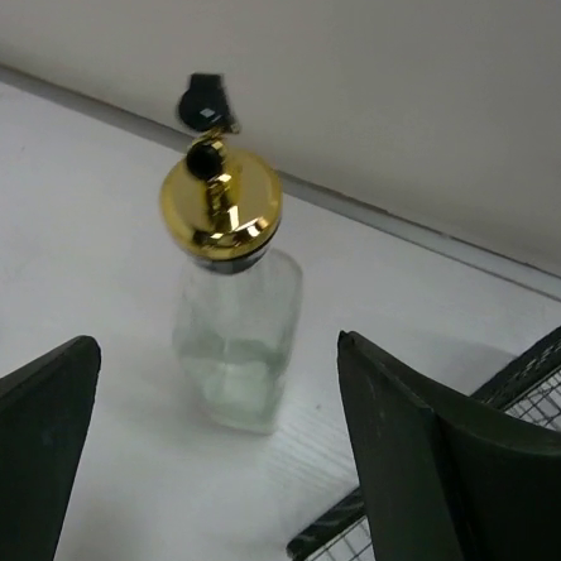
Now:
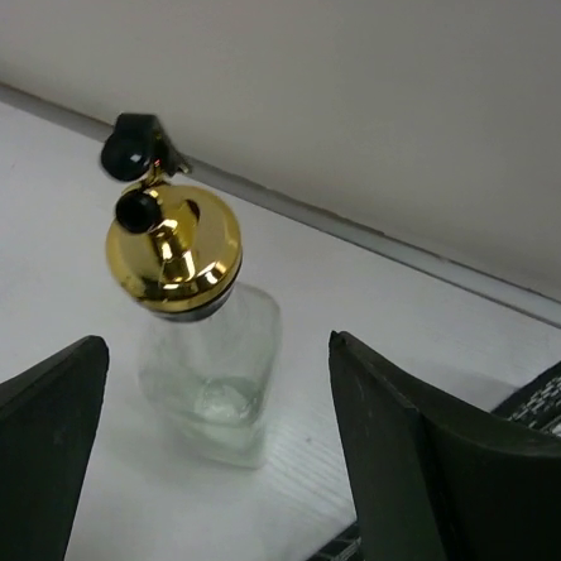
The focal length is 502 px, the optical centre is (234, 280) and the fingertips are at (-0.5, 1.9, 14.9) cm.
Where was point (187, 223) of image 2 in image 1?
[235, 181]
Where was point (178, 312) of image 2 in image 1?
[221, 261]
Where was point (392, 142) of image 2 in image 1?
[397, 123]
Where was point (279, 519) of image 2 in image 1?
[291, 482]
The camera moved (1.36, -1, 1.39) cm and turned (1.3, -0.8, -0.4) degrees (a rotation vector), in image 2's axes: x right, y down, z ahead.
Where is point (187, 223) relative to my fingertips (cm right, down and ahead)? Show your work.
Match in image 1: (235, 181)
Lens distortion: small
Without the rotation = (235, 181) rotated by (-1.3, 0.8, 0.4) degrees = (243, 193)
Parallax in x = 243 - 187 = 56 px
Pixels from centre = 243 - 234 = 9 px
Depth = (focal length × move right - pixels from centre × move ahead) / parallax = (502 × 1.36 - 9 × 1.39) / 56 = (682.72 - 12.51) / 56 = 670.21 / 56 = 12.0 cm
Right of the camera = (x - centre x) × depth / focal length = (187 - 234) × 12.0 / 502 = -1.1 cm
Down from the camera = (y - centre y) × depth / focal length = (223 - 280) × 12.0 / 502 = -1.4 cm
From the fingertips = (right, down, depth) - fingertips = (-1.1, -1.4, 12.0) - (-0.5, 1.9, 14.9) = (-0.6, -3.3, -2.9) cm
Between the fingers? no
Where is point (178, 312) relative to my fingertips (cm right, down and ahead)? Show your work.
Match in image 1: (221, 261)
Lens distortion: small
Without the rotation = (221, 261) rotated by (-1.3, 0.8, 0.4) degrees = (228, 272)
Parallax in x = 228 - 178 = 50 px
Pixels from centre = 228 - 234 = -6 px
Depth = (focal length × move right - pixels from centre × move ahead) / parallax = (502 × 1.36 - (-6) × 1.39) / 50 = (682.72 - (-8.34)) / 50 = 691.06 / 50 = 13.8 cm
Right of the camera = (x - centre x) × depth / focal length = (178 - 234) × 13.8 / 502 = -1.5 cm
Down from the camera = (y - centre y) × depth / focal length = (312 - 280) × 13.8 / 502 = 0.9 cm
From the fingertips = (right, down, depth) - fingertips = (-1.5, 0.9, 13.8) - (-0.5, 1.9, 14.9) = (-1.0, -1.0, -1.1) cm
Between the fingers? maybe
